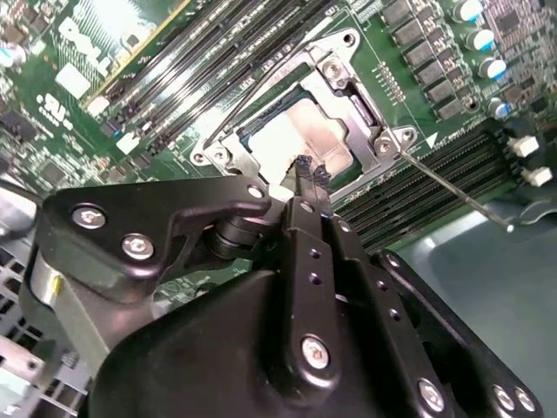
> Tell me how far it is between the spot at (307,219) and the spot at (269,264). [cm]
2.0cm
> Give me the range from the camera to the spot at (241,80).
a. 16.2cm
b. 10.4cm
a
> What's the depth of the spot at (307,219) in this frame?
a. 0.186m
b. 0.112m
b
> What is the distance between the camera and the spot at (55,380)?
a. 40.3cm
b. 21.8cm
b
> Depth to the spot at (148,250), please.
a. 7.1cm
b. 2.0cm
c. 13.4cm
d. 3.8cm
a
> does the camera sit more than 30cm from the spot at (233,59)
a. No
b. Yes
a
